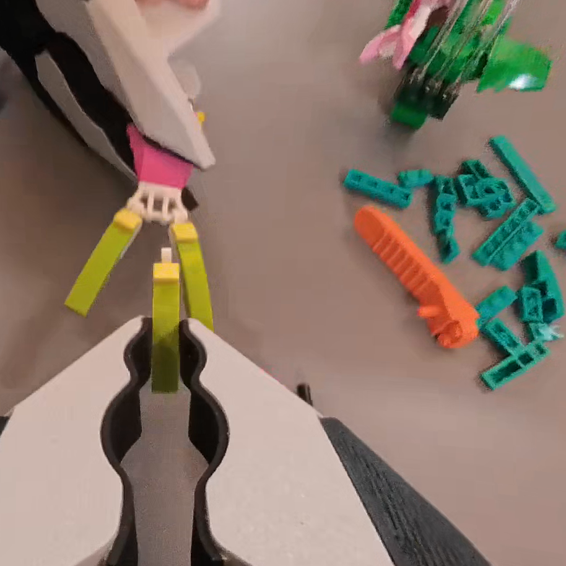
| estimated 3D distance, the white hinge at <155, 204> to the point at <168, 347> (centimetres) | 6.5 |
| depth to the white hinge at <155, 204> (centimetres) | 18.6 |
| the counter at <471, 480> camera distance (centimetres) | 20.6 |
| depth at the point at <479, 186> (centimetres) | 28.1 |
| lens-to-point at <396, 140> distance (centimetres) | 29.1 |
| 3D distance between the point at <215, 343> and the point at <396, 140> (centimetres) | 20.4 |
